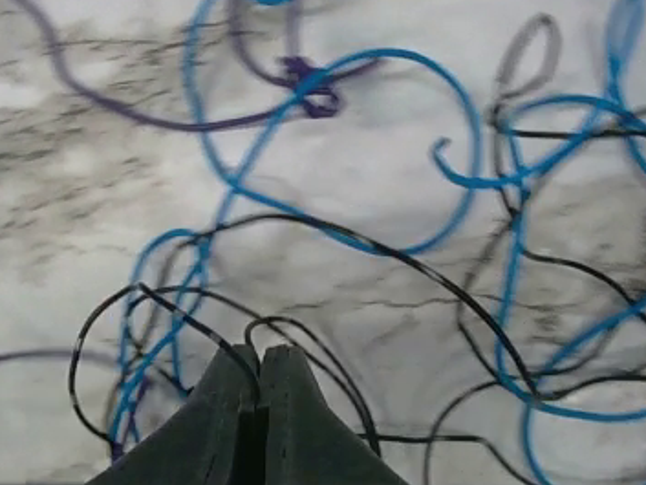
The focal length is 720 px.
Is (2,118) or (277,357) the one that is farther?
(2,118)

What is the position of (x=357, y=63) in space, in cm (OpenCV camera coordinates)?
(0.9, -4.5, 18.4)

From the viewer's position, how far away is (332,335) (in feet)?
0.622

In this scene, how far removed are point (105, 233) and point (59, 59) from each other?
49mm

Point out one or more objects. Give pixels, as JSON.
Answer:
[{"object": "black cable", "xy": [392, 251]}]

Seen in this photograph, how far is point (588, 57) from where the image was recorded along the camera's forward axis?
176mm

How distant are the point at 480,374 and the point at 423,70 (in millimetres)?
78

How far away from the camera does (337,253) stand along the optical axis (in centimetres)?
18.8

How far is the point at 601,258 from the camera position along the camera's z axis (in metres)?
0.179

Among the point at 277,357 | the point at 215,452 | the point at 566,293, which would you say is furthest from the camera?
the point at 566,293

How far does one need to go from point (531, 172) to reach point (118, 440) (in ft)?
0.438

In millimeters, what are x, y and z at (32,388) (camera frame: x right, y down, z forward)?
(-84, 42, 203)

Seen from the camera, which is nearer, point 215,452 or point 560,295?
point 215,452

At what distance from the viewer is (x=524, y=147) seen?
0.180 m

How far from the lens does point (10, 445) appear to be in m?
0.205

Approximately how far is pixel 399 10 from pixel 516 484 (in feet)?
0.408

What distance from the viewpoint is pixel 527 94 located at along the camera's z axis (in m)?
0.179

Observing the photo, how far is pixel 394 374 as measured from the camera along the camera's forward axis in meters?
0.188
